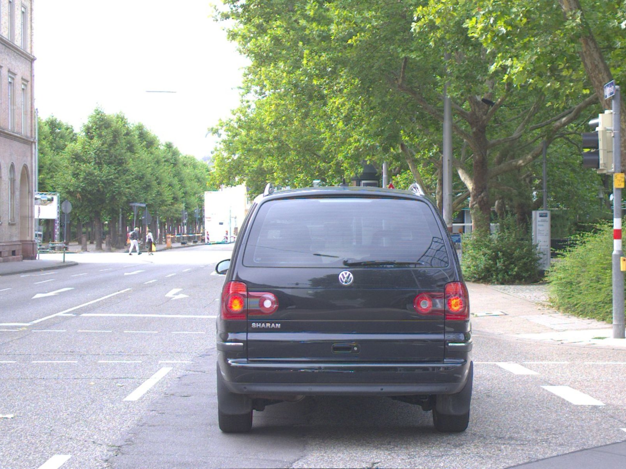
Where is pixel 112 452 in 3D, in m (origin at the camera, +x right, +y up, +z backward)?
(-1.32, -1.43, -8.88)

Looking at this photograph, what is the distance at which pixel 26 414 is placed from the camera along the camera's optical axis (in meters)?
10.7

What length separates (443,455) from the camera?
28.4ft

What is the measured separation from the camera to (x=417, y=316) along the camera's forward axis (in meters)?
8.34

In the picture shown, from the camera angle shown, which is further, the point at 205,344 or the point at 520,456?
the point at 205,344

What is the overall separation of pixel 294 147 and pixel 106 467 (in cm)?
6603

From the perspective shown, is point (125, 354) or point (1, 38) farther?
point (1, 38)

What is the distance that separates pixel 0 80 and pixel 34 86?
699 cm

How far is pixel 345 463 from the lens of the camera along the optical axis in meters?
8.34

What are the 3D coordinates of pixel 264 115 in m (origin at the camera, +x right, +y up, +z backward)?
(-2.71, 6.68, -75.39)

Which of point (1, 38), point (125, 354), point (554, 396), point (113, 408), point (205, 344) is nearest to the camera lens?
point (113, 408)

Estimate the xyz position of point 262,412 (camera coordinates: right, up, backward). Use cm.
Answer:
(-34, -119, -904)

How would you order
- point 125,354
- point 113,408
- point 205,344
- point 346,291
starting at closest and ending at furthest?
point 346,291 < point 113,408 < point 125,354 < point 205,344

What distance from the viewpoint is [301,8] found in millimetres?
40689

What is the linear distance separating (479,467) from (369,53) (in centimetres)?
2874

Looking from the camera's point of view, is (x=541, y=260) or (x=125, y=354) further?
(x=541, y=260)

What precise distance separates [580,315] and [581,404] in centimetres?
1210

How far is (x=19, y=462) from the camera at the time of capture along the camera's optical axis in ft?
27.7

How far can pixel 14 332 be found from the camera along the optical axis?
772 inches

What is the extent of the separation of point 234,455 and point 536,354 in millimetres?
8872

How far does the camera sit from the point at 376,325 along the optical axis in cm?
829

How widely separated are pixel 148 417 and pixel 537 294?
2077 centimetres

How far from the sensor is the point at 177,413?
10818 mm
